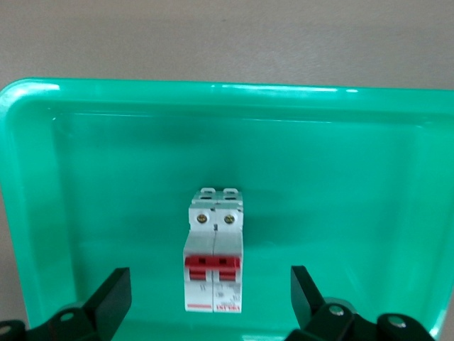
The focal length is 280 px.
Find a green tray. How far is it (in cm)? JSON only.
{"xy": [341, 170], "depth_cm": 21.0}
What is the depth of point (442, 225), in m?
0.20
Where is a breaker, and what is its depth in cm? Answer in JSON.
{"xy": [213, 248], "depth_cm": 16.7}
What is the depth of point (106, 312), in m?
0.12
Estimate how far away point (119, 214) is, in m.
0.23
